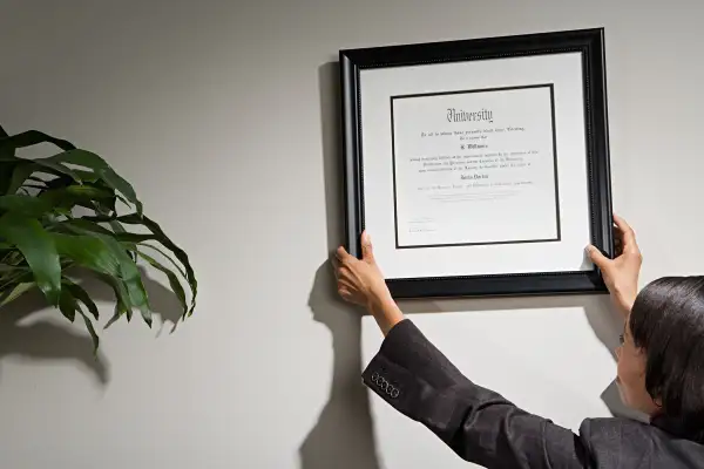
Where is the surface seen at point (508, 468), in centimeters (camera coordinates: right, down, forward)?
(22, 33, 108)

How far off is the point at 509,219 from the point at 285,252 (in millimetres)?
415

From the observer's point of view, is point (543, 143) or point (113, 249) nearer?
point (113, 249)

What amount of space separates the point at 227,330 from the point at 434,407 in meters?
0.46

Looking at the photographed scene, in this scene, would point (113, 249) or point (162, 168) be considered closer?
point (113, 249)

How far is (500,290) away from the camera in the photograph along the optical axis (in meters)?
1.38

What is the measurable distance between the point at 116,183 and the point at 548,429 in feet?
2.51

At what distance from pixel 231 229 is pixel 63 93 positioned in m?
0.44

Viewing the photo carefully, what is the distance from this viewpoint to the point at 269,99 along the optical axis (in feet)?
4.86

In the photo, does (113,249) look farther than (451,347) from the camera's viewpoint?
No

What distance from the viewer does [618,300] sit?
4.32 ft

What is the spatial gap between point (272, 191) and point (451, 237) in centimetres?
35

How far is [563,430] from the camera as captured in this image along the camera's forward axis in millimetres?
1077

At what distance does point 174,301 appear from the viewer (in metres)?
1.48

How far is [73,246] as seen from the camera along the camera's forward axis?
1.13 meters

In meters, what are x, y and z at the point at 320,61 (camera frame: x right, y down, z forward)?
(-0.06, -0.33, 1.47)

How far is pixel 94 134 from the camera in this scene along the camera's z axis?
153 cm

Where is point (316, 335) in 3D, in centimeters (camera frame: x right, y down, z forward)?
(-7, 19, 143)

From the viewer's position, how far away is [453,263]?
140 centimetres

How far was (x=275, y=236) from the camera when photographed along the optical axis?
1.46 meters

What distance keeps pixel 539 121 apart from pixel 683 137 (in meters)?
0.25
